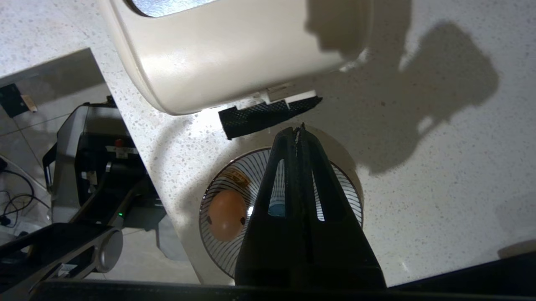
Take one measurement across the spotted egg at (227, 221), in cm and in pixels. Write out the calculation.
True span: about 5.5 cm
Opposite edges: (227, 189), (227, 241)
Span in pixels = 241 - 189 = 52 px
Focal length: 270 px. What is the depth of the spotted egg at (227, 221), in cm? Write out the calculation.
Distance from the camera = focal length * true span / span in pixels = 270 * 5.5 / 52 = 28.6 cm
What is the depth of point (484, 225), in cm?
32.9
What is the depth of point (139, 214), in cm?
105.9
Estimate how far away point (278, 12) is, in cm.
12.1
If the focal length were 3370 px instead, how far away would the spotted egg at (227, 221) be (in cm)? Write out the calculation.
Distance from the camera = focal length * true span / span in pixels = 3370 * 5.5 / 52 = 356.4 cm
